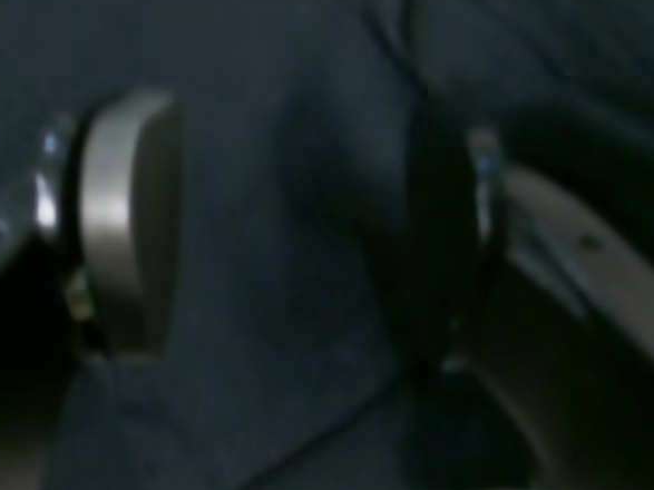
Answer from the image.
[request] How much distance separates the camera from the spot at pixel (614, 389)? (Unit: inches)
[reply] 2.7 inches
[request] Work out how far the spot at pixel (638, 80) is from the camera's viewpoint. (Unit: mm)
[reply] 145 millimeters
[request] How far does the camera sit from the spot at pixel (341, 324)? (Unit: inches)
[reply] 7.7 inches
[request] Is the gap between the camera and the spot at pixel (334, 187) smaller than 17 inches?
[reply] yes
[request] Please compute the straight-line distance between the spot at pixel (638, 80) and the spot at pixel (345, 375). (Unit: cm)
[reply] 11.4 centimeters
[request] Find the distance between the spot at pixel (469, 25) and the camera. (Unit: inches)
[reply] 6.5 inches
